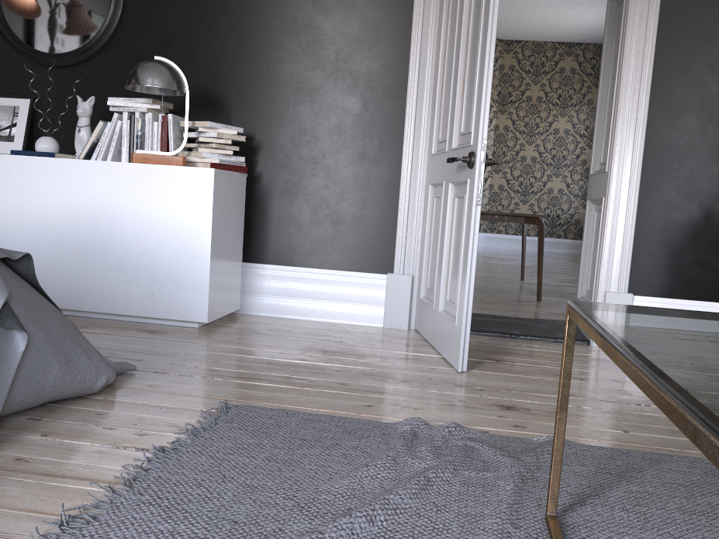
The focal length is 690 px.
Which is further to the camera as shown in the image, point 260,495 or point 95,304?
point 95,304

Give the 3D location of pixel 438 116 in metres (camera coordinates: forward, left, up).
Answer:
(4.01, -0.46, 0.89)

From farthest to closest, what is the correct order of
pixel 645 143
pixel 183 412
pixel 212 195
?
pixel 645 143 → pixel 212 195 → pixel 183 412

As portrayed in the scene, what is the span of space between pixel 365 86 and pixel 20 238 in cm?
217

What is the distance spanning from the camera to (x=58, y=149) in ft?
13.8

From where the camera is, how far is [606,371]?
3.45 metres

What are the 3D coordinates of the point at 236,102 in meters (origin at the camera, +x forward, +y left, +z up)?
(4.31, 0.76, 1.04)

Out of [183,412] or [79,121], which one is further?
[79,121]

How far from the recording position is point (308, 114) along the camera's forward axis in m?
4.25

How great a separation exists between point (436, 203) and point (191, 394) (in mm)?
1937

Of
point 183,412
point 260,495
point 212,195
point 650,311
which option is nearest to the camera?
point 650,311

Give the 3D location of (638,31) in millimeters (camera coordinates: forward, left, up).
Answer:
(3917, -1593, 1358)

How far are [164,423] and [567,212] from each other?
11.6 m

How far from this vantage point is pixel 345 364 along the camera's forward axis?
10.6 feet

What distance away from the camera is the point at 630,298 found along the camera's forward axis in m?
4.01

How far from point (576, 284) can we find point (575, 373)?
465cm

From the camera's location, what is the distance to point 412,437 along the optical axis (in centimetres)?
223

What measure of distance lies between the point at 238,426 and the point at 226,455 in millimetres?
261

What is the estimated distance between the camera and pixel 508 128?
505 inches

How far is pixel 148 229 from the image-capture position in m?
3.77

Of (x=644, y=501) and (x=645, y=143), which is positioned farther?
(x=645, y=143)

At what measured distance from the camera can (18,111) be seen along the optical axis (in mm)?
4486

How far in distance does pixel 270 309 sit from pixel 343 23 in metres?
1.80
